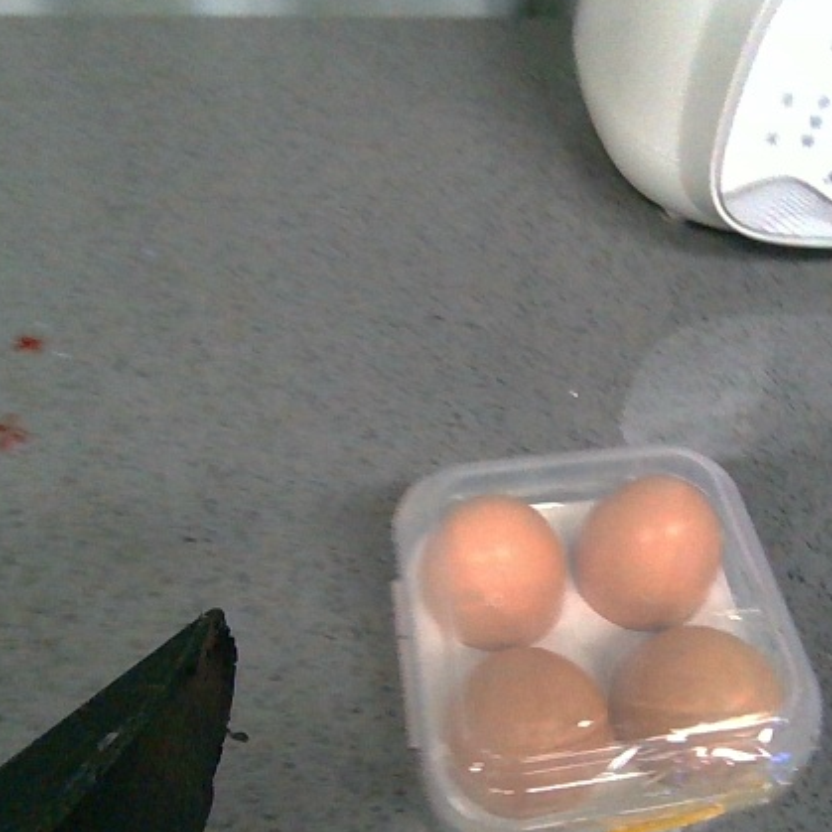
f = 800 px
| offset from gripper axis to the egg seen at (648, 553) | 36 mm right, then 58 mm down |
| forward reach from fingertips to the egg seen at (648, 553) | 100 mm |
